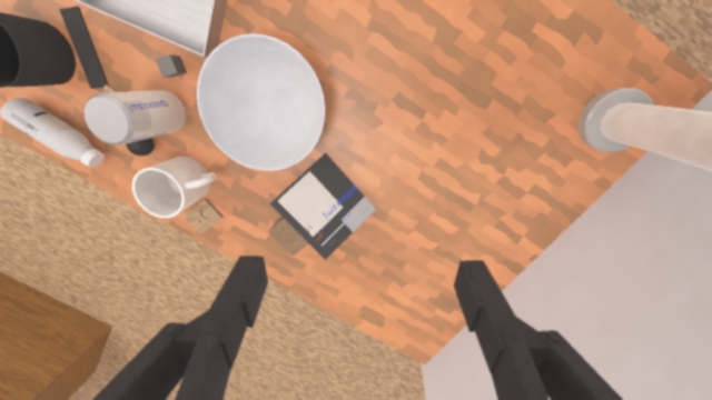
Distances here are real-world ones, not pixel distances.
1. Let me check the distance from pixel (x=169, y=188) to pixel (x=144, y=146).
3.3 inches
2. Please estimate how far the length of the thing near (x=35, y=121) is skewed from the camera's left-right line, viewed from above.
37°
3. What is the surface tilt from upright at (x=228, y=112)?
46°
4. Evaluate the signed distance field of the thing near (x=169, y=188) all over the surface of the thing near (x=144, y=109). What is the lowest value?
1.7 inches
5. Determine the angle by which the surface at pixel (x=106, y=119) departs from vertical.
90°
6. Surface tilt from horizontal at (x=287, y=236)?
0°
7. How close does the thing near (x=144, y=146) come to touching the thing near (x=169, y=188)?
1.0 inches
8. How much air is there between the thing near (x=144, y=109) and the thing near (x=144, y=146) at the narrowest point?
0.7 inches
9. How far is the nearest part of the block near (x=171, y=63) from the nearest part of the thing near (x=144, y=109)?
0.9 inches
